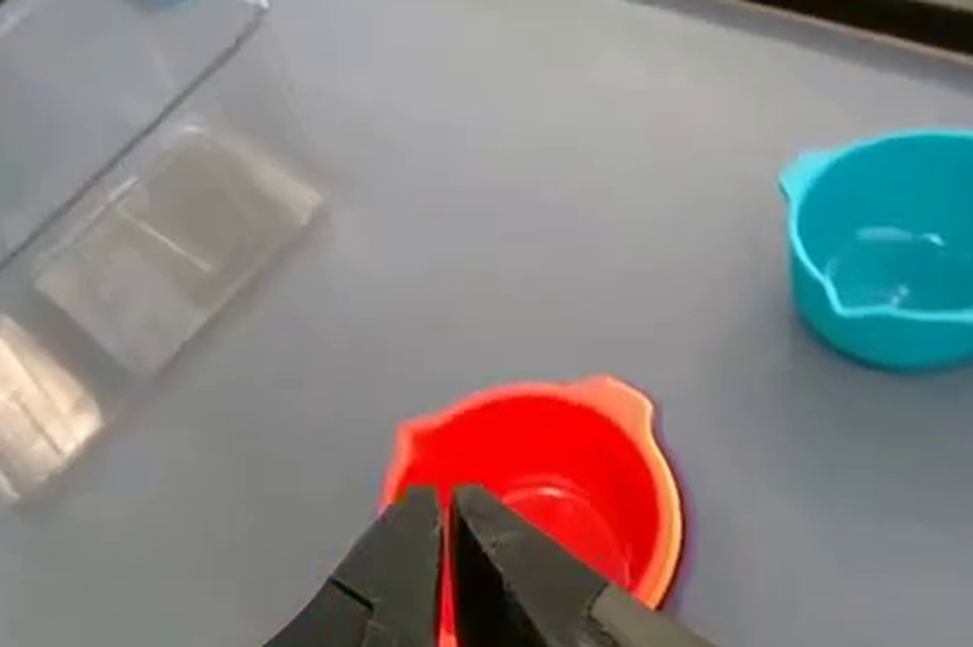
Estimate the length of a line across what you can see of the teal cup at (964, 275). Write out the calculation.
Actual size ≈ 6.8 cm
Edge pixels: (963, 361), (966, 132)
Size in pixels = sqrt((966 - 963)^2 + (361 - 132)^2) = 229 px
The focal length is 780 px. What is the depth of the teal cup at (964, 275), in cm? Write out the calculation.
Depth = focal length * actual size / size in pixels = 780 * 6.8 / 229 = 23.2 cm
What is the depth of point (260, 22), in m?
0.294
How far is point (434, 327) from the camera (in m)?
0.302
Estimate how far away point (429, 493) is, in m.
0.102
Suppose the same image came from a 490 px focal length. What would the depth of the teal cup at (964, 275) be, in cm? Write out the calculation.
Depth = focal length * actual size / size in pixels = 490 * 6.8 / 229 = 14.6 cm
